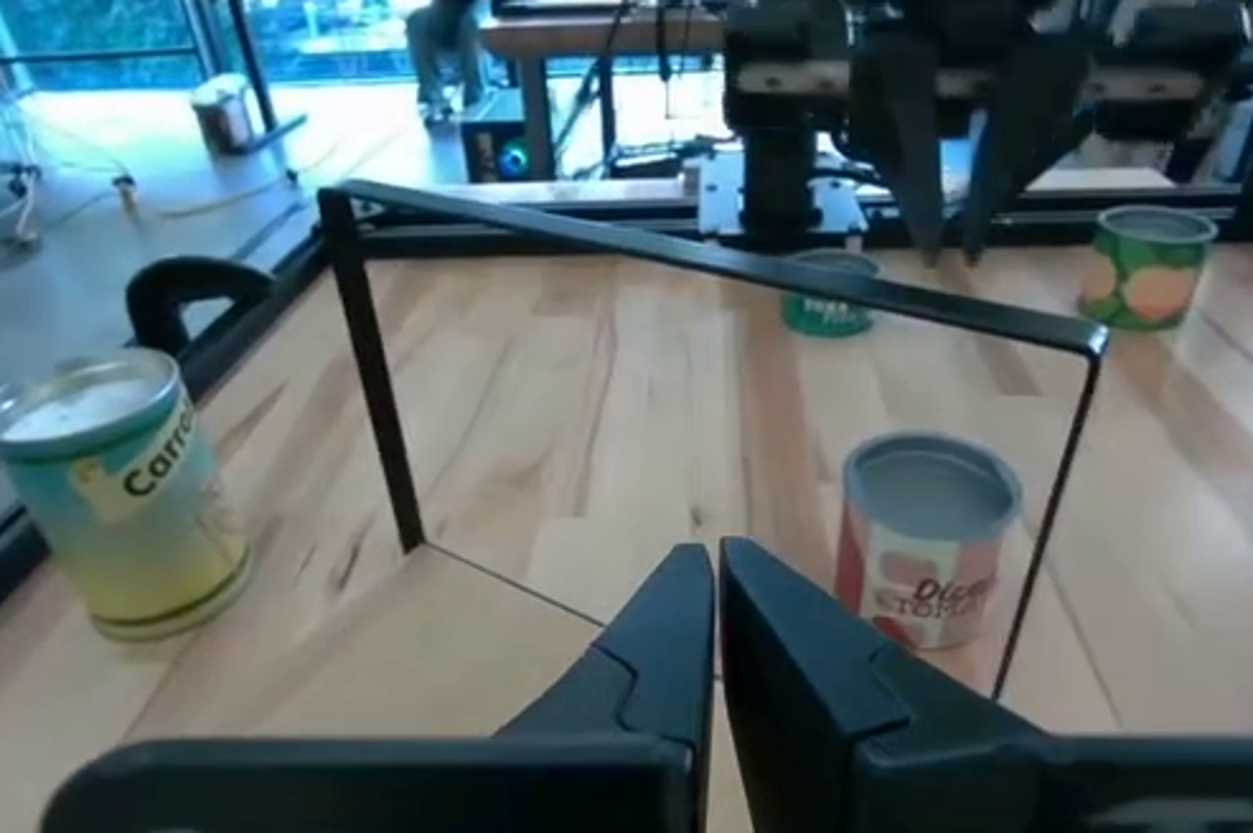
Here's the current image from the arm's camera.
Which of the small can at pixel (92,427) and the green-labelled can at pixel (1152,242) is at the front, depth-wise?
small can

